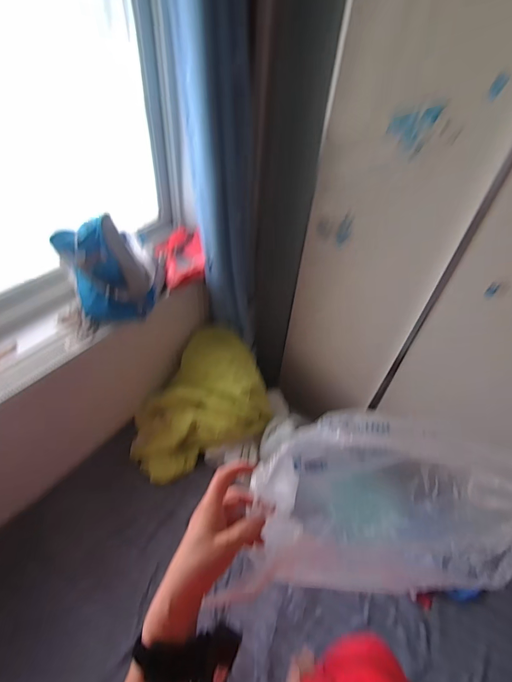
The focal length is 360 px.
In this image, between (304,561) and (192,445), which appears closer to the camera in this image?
(304,561)

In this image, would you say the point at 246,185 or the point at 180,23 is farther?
the point at 246,185

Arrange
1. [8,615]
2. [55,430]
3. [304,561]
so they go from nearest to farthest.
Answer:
[304,561]
[8,615]
[55,430]

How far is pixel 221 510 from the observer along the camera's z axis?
1.227ft

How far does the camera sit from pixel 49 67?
1220 mm

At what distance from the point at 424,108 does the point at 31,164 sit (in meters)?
1.209

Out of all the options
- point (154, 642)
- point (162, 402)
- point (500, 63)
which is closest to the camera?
point (154, 642)

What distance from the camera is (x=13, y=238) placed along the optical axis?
1.243 meters

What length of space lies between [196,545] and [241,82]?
120.6 cm

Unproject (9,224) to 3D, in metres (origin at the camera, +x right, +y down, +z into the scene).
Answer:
(-0.815, -0.366, 1.222)

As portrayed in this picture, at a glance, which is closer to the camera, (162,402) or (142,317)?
(142,317)

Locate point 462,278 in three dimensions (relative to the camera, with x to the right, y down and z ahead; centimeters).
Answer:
(67.2, -18.8, 122.9)

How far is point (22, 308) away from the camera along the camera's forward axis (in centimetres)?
119.2

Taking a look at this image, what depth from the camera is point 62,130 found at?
131.4cm

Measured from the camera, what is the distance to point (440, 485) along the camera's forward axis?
26.19 inches

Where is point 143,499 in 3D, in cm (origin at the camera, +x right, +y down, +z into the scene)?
(-44.0, 62.9, 131.6)

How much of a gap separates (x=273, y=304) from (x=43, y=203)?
1.177 meters

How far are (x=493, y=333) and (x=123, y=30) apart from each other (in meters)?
1.580

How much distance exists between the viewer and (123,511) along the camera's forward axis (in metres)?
1.269

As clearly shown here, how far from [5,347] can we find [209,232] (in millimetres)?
765

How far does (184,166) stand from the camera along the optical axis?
1515 mm

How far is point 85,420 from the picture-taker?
1407 millimetres

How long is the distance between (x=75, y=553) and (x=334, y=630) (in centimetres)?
90.7
